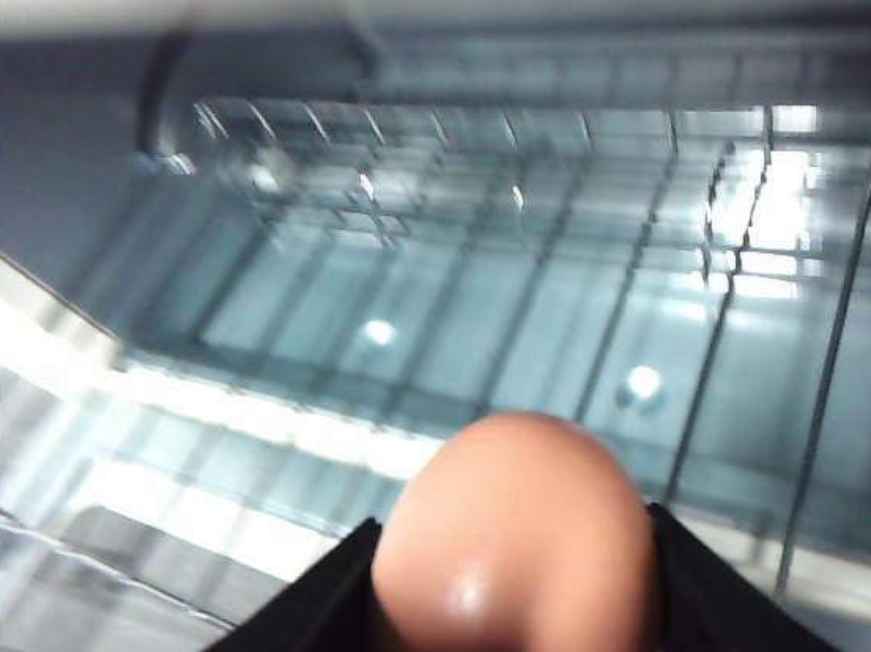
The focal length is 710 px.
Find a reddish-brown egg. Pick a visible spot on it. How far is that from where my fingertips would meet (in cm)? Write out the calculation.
Where the fingertips would meet: pixel (514, 533), depth ~ 12.3 cm
Reddish-brown egg: pixel (515, 558), depth ~ 8.9 cm
Forward = object depth - fingertip depth = 8.9 - 12.3 = -3.4 cm
Right of the fingertips ~ 0.0 cm
Down from the fingertips ~ -0.5 cm
Straight-line distance = sqrt(forward**2 + right**2 + down**2) = sqrt((-3.4)**2 + 0.0**2 + (-0.5)**2) = 3.4 cm
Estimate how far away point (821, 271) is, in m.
0.235
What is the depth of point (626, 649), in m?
0.089
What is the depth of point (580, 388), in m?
0.238
